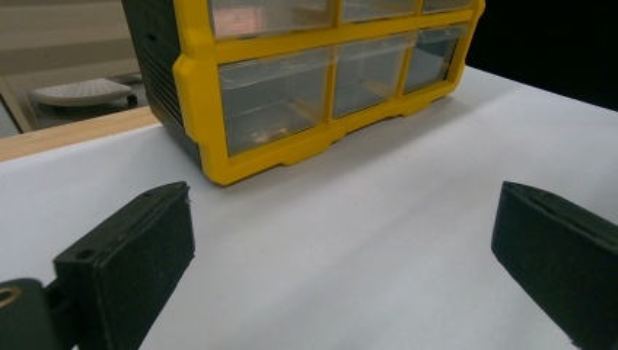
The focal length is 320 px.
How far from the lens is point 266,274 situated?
21.0 cm

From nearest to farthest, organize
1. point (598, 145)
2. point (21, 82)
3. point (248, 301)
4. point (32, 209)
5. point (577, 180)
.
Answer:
point (248, 301)
point (32, 209)
point (577, 180)
point (598, 145)
point (21, 82)

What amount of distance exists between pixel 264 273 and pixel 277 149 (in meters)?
0.12

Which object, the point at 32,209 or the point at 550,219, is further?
the point at 32,209

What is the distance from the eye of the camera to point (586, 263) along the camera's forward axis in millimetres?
63

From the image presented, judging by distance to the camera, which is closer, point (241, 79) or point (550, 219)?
point (550, 219)

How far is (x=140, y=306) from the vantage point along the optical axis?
2.64 inches

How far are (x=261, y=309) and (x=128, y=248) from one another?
0.470 feet

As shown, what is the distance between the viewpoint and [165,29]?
0.719 ft

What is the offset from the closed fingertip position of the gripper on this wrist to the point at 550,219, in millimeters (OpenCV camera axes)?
(45, 3, -43)

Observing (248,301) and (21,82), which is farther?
(21,82)

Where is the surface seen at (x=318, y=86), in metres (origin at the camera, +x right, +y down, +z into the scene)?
(0.009, -0.085, 0.303)

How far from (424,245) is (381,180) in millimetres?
81

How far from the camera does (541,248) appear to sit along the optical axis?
74mm

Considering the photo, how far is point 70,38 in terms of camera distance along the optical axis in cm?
106.5

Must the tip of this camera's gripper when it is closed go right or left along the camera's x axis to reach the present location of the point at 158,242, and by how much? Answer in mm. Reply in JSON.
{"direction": "left", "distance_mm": 45}

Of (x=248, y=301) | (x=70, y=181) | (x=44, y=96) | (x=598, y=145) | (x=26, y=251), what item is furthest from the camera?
(x=44, y=96)

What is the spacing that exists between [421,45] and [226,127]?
0.891ft

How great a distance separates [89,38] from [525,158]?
133.6 centimetres

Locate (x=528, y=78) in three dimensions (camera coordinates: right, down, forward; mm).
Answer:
(584, -259, 836)

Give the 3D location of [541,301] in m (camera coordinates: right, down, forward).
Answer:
(0.056, 0.030, 0.075)

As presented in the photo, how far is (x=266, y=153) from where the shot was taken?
0.28m

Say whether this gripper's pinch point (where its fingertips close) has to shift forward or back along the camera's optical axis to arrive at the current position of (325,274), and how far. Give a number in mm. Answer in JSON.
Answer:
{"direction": "forward", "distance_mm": 99}

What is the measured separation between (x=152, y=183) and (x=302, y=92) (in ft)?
0.52

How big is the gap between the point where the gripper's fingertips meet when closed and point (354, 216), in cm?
15.0

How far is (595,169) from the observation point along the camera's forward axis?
33.0 cm

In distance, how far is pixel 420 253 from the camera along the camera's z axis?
23.1 cm
